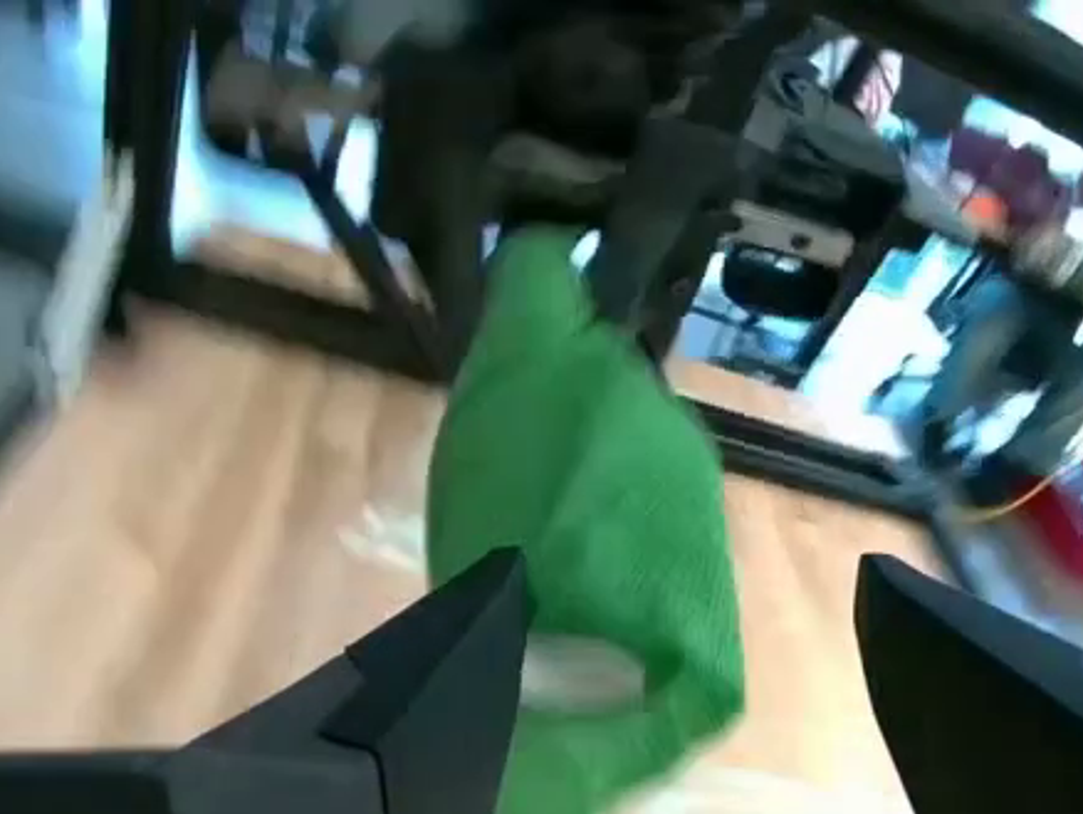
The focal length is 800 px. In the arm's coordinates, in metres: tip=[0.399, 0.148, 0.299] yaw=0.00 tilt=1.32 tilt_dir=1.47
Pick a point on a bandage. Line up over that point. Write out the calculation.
Bandage: at (584, 557)
Going straight down, the gripper lands at: (675, 622)
Offset right in the image ≈ -0.015 m
Offset up in the image ≈ 0.006 m
Image right, in the arm's axes = (cos(yaw), sin(yaw)) = (cos(0.00), sin(0.00)) = (1.000, 0.000)
Image up, in the arm's axes = (-sin(yaw), cos(yaw)) = (0.000, 1.000)
Move = offset right × image right + offset up × image up = -0.015 × (1.000, 0.000) + 0.006 × (0.000, 1.000) = (-0.015, 0.006) m
New position = tip + move = (0.399, 0.148) + (-0.015, 0.006) = (0.384, 0.154) m
Length of the move = √((-0.015)² + 0.006²) = 0.016 m
Lined up before moving (within 0.02 m)? 0.016 < 0.02, so yes
